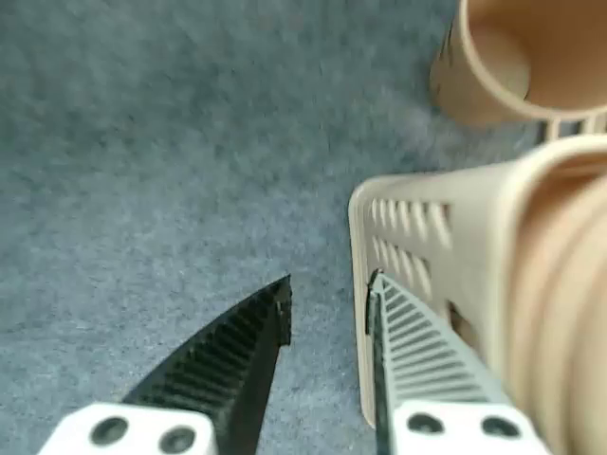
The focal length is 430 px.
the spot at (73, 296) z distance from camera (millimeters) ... 249
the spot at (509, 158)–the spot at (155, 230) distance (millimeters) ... 204
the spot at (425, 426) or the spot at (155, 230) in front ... spot at (425, 426)
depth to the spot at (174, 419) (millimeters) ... 75
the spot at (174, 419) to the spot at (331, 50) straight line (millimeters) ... 214
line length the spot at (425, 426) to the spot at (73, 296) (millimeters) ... 233
